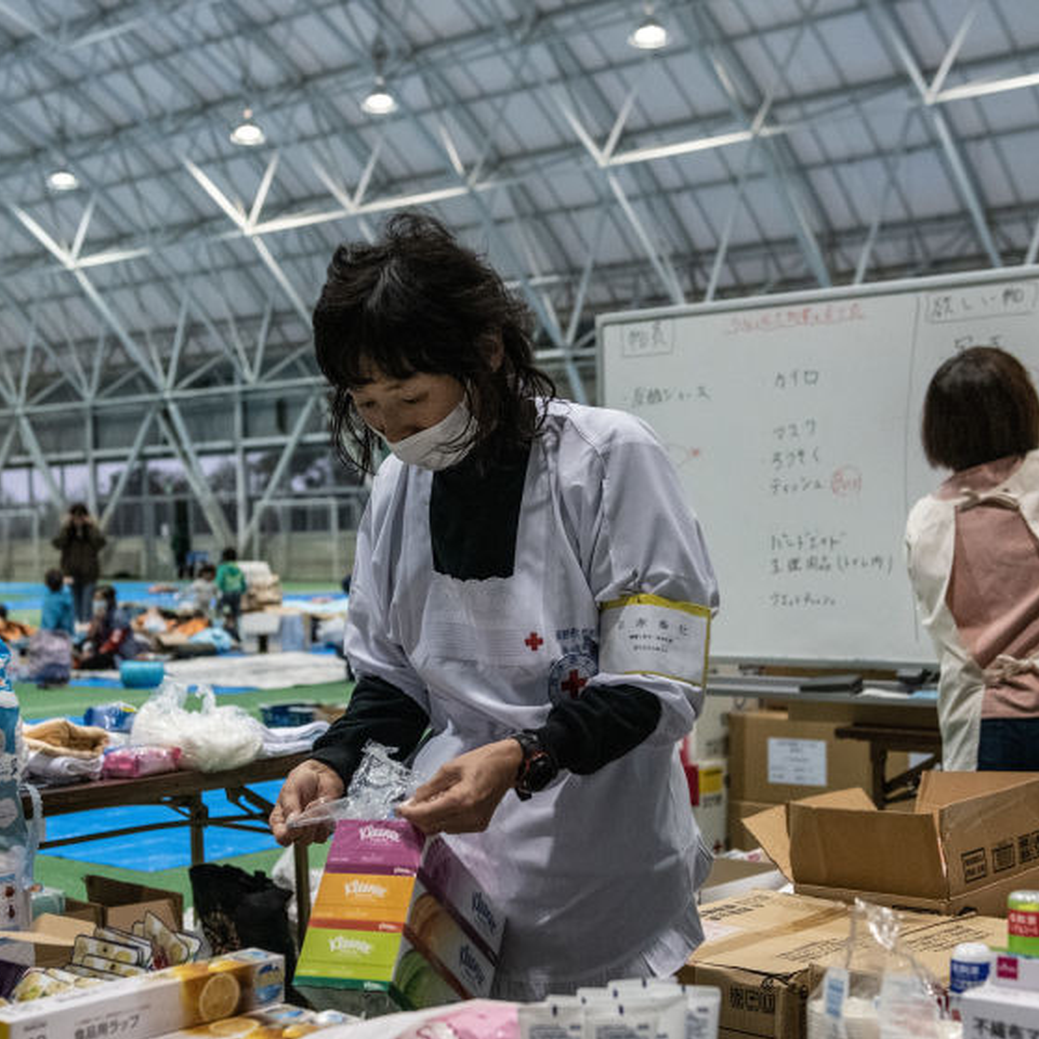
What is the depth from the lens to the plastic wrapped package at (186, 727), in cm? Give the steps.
Edges: (144, 703), (258, 757)
True size parallel to the image plane ≈ 33.6 cm
Size in the image = sqrt((258 - 144)^2 + (757 - 703)^2) = 126 px
Focal length ≈ 1530 px
Depth = focal length * true size / size in the image = 1530 * 33.6 / 126 = 408.0 cm
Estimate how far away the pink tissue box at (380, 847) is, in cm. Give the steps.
Edges: (330, 845), (422, 850)
True size parallel to the image plane ≈ 10.8 cm
Size in the image = sqrt((422 - 330)^2 + (850 - 845)^2) = 92 px
Depth = focal length * true size / size in the image = 1530 * 10.8 / 92 = 179.6 cm
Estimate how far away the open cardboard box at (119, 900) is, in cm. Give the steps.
Edges: (69, 902), (183, 926)
True size parallel to the image plane ≈ 23.8 cm
Size in the image = sqrt((183 - 69)^2 + (926 - 902)^2) = 116 px
Depth = focal length * true size / size in the image = 1530 * 23.8 / 116 = 313.9 cm
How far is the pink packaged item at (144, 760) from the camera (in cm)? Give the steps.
Edges: (99, 763), (179, 761)
True size parallel to the image plane ≈ 20.5 cm
Size in the image = sqrt((179 - 99)^2 + (763 - 761)^2) = 80 px
Depth = focal length * true size / size in the image = 1530 * 20.5 / 80 = 392.1 cm
